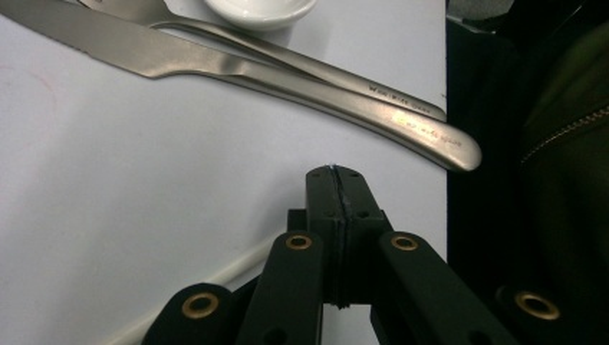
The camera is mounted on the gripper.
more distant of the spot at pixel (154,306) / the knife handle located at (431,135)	the knife handle located at (431,135)
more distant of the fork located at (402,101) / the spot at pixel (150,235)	the fork located at (402,101)
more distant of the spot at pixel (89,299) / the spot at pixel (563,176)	the spot at pixel (563,176)
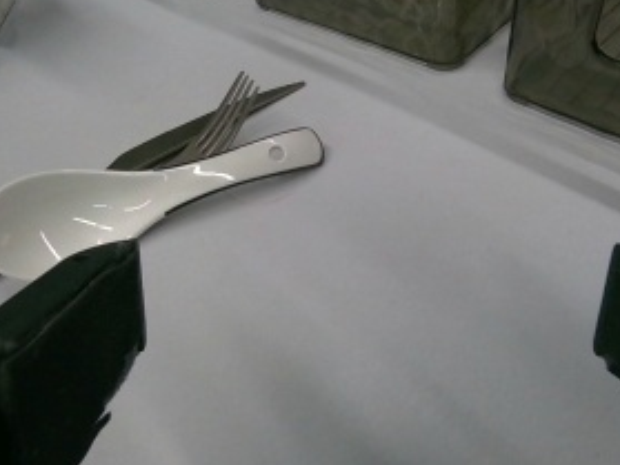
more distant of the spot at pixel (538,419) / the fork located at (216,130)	the fork located at (216,130)
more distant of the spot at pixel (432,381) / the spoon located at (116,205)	the spoon located at (116,205)
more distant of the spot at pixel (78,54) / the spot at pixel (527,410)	the spot at pixel (78,54)
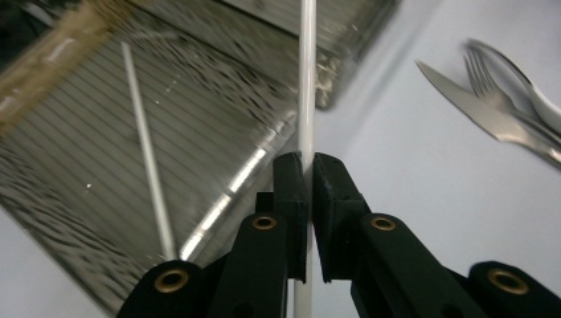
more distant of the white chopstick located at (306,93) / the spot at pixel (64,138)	the spot at pixel (64,138)
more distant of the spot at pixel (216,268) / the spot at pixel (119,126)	the spot at pixel (119,126)
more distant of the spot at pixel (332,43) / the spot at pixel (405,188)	the spot at pixel (332,43)
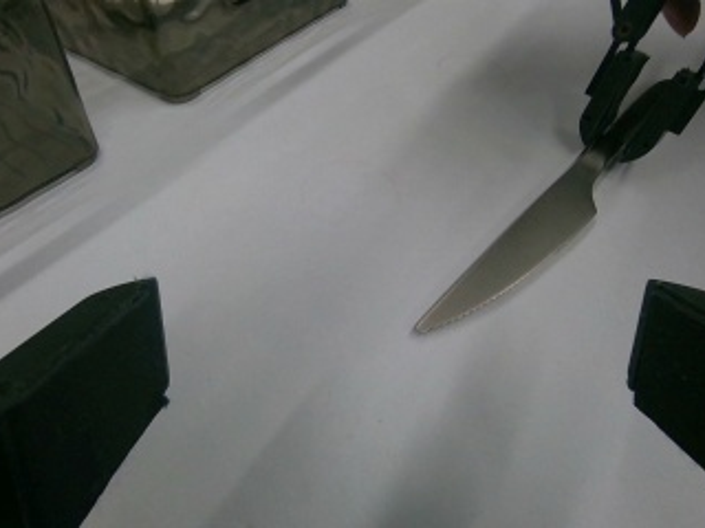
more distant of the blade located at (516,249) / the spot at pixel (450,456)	the blade located at (516,249)
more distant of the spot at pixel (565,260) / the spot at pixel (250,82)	the spot at pixel (250,82)
